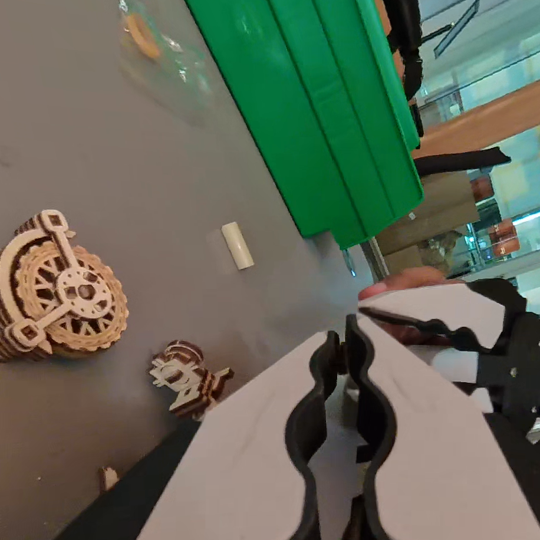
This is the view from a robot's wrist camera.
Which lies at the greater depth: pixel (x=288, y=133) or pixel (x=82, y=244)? pixel (x=288, y=133)
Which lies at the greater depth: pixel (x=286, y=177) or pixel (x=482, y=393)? pixel (x=286, y=177)
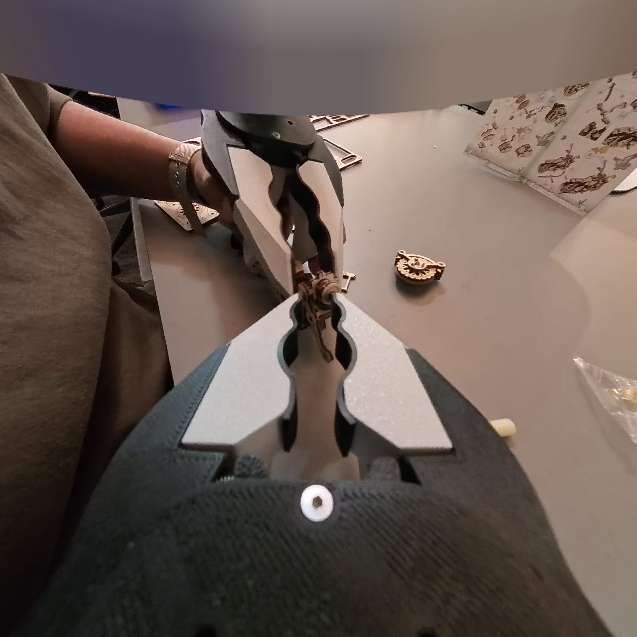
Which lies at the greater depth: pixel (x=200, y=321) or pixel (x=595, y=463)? pixel (x=200, y=321)
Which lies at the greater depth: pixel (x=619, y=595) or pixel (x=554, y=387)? pixel (x=554, y=387)
